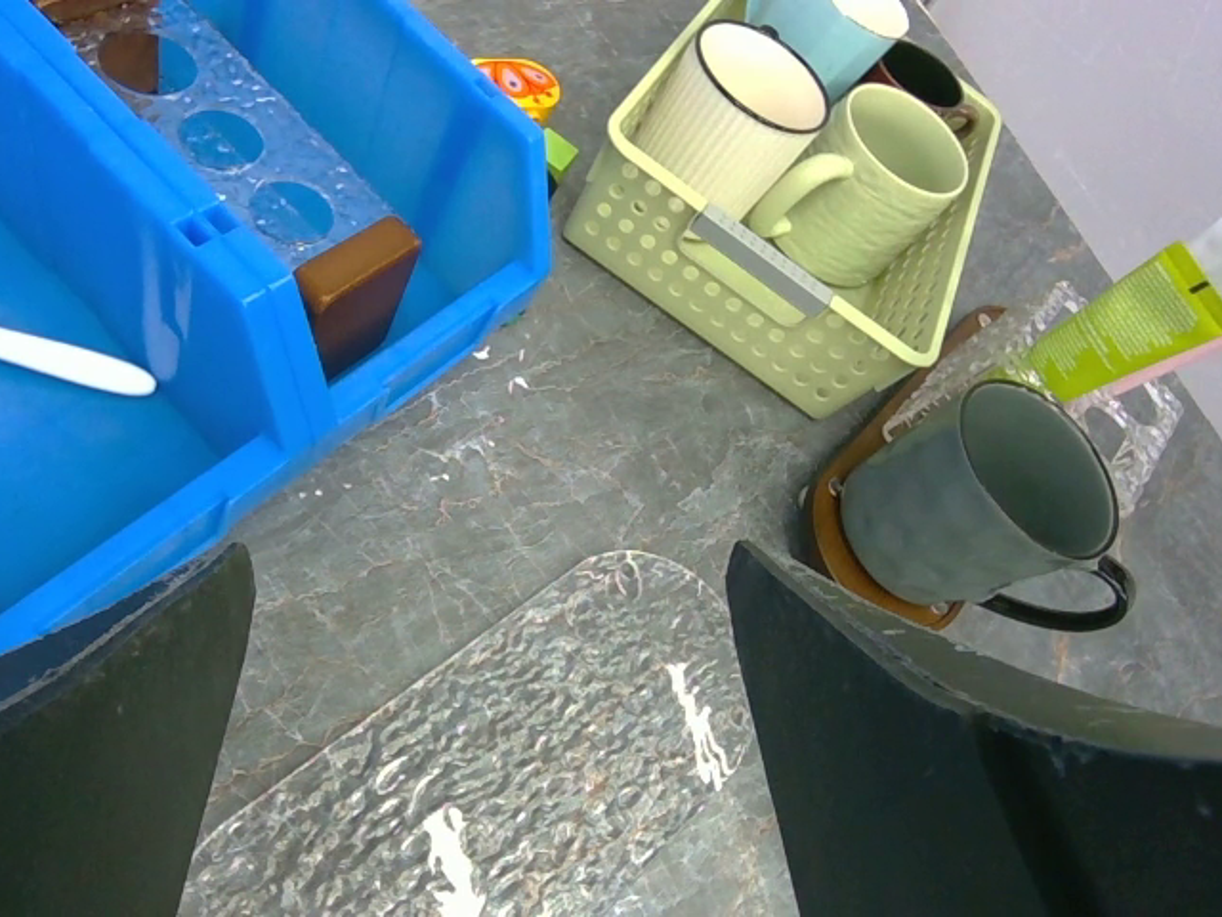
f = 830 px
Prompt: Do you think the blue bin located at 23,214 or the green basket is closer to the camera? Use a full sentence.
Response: When the blue bin located at 23,214 and the green basket are compared by distance to the camera, the closer is the blue bin.

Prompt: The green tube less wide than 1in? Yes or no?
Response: no

